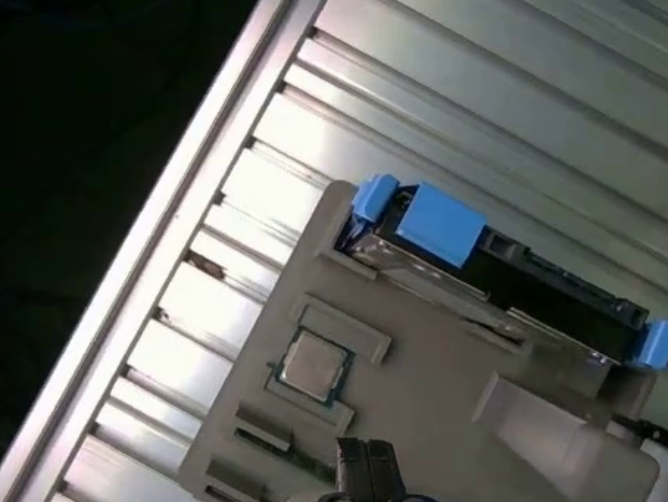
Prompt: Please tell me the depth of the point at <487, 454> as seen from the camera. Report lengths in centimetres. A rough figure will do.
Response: 35

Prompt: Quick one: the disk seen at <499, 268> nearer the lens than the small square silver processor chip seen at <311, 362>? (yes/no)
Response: yes

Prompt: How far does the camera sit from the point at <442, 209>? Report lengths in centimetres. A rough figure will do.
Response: 20

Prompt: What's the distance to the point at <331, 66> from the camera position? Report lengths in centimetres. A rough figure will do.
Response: 36

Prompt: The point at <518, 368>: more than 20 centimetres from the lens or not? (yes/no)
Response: yes

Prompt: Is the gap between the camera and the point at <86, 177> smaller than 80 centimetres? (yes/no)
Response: no

